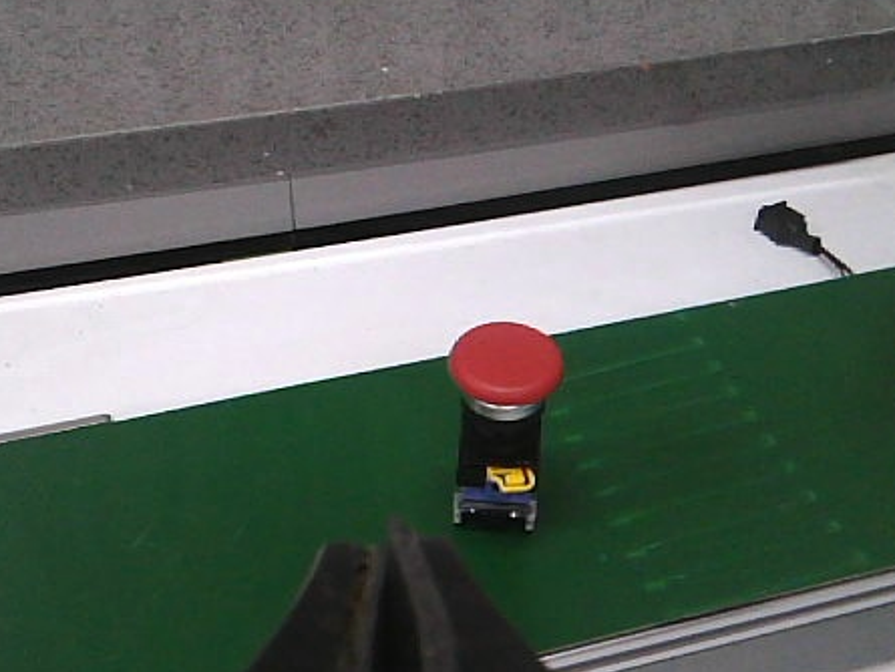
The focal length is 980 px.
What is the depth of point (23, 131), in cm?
52.5
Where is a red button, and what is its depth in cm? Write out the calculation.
Pixel: (505, 363)
Edges: (449, 364), (562, 364)
Span in pixels = 562 - 449 = 113 px
Actual span ≈ 3.7 cm
Distance from the camera = focal length * actual span / span in pixels = 980 * 3.7 / 113 = 32.1 cm
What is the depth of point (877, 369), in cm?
41.9
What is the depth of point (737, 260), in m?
0.583
